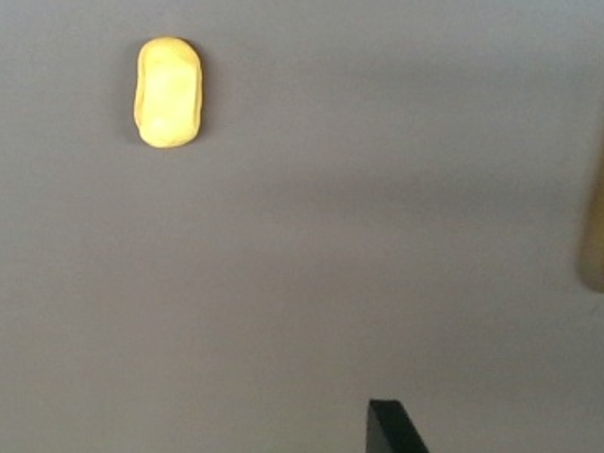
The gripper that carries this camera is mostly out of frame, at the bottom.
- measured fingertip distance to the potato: 40.4cm
